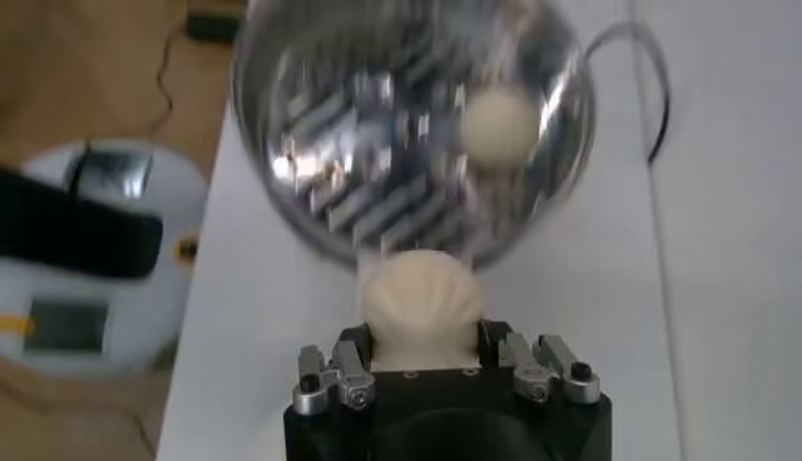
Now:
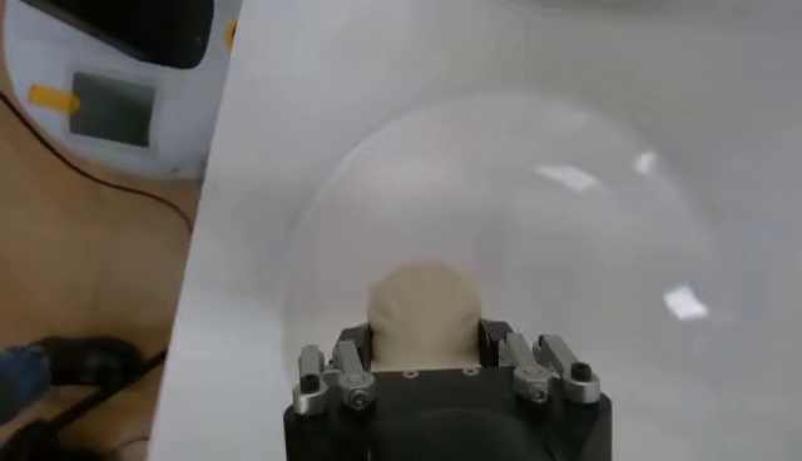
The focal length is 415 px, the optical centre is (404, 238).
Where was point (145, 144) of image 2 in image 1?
[98, 349]
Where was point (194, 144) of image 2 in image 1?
[144, 345]
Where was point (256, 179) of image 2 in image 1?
[195, 441]
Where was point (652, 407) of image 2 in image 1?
out of view
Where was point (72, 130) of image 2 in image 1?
[25, 348]
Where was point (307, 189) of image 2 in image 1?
[232, 441]
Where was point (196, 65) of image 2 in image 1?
[144, 278]
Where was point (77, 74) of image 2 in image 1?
[34, 302]
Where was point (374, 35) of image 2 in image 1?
[271, 324]
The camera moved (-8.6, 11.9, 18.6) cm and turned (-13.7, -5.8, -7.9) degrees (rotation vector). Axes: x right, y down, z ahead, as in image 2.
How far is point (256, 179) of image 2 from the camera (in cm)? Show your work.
Same point in image 1: (195, 441)
Lens distortion: small
Corrected for the turn = (195, 441) rotated by (13.7, 5.8, 7.9) degrees = (242, 300)
Parallax in y = 300 - 179 = 121 px
Pixels from centre = 300 - 238 = 62 px
Depth = (focal length × move down - pixels from centre × move ahead) / parallax = (415 × 11.9 - 62 × 18.6) / 121 = (4938.5 - 1153.2) / 121 = 3785.3 / 121 = 31.3 cm
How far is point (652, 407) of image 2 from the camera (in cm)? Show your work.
Same point in image 1: out of view, so can't triangulate
Depth ≈ 31.3 cm
